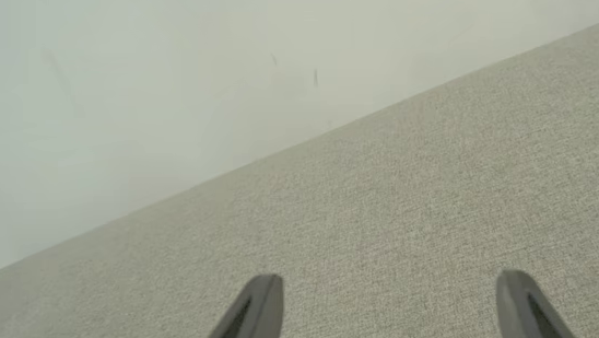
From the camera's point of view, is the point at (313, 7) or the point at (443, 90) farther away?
The point at (313, 7) is farther.
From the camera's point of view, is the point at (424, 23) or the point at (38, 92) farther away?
The point at (38, 92) is farther.
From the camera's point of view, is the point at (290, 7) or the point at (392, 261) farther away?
The point at (290, 7) is farther.
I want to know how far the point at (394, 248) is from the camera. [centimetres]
Close to 27.0cm.
